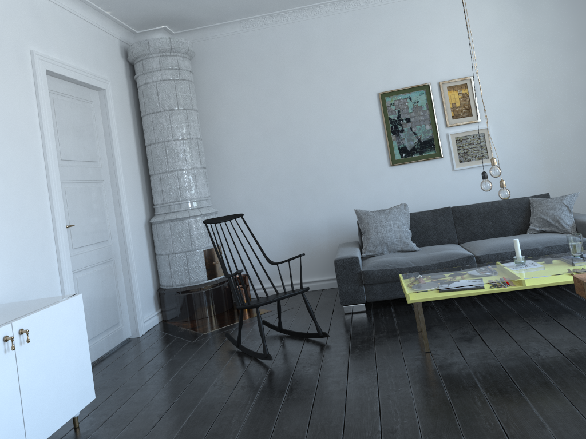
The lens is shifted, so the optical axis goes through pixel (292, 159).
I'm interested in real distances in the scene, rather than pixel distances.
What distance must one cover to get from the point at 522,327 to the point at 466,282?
738cm

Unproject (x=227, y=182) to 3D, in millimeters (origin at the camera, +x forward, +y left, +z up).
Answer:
(5716, 743, -256)

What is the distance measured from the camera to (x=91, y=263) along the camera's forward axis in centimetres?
423

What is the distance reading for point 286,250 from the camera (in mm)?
5598

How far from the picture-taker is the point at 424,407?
2.45 metres

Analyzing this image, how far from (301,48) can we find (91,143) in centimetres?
246

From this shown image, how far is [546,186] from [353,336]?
287 centimetres

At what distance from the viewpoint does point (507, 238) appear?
182 inches

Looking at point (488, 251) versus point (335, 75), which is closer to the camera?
point (488, 251)

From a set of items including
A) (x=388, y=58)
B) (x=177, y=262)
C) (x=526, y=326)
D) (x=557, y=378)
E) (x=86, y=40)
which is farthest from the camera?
(x=388, y=58)

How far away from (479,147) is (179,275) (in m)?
3.39

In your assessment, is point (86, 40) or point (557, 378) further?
point (86, 40)

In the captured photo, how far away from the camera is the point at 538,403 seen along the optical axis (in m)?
2.32

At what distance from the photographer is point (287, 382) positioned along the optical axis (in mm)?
3033

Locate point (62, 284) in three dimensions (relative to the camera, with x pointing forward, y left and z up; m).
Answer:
(3.68, 1.69, -0.92)

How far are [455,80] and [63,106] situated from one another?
3859 millimetres

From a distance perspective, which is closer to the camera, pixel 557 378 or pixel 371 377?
pixel 557 378

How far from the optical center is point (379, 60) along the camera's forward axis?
18.1ft

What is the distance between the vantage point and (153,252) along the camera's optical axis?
532cm

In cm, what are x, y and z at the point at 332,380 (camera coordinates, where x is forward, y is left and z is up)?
(296, -23, -130)

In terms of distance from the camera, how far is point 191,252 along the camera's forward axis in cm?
507

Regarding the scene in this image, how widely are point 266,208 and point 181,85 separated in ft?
5.34

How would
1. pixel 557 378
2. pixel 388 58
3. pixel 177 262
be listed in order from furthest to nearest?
pixel 388 58 → pixel 177 262 → pixel 557 378
